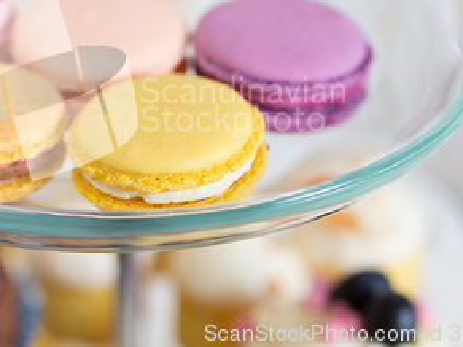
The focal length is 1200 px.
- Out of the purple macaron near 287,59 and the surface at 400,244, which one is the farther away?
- the surface at 400,244
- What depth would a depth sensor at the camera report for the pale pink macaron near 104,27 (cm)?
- roughly 29.2 centimeters
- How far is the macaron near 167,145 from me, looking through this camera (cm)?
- roughly 25.5 centimeters
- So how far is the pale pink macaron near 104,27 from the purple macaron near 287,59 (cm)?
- roughly 4.5 centimeters
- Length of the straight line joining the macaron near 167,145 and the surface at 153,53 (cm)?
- roughly 3.6 centimeters
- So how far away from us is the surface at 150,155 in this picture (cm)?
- roughly 25.3 centimeters
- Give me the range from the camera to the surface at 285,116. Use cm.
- roughly 27.8 centimeters
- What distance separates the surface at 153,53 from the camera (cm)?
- roughly 28.4 centimeters
